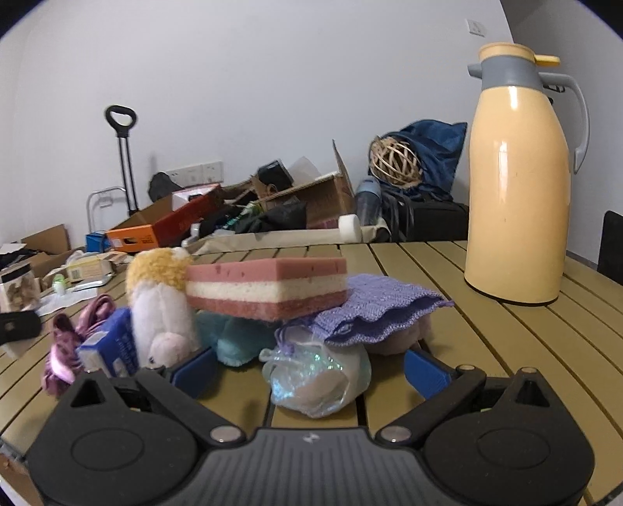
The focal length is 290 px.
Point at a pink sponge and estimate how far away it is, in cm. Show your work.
Position in the image: (271, 289)
Endpoints: (265, 259), (268, 320)
Apparent size = sqrt((268 - 265)**2 + (320 - 259)**2) = 61 px
Physical size ~ 3.2 cm
Distance from the camera = focal length * physical size / apparent size = 290 * 3.2 / 61 = 15.2 cm
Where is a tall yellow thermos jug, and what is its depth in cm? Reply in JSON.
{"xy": [520, 176], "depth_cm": 23.5}
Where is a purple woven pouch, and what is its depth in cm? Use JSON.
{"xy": [381, 306], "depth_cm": 16.6}
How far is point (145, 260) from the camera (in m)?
0.20
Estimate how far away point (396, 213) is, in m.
0.57
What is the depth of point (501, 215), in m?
0.27
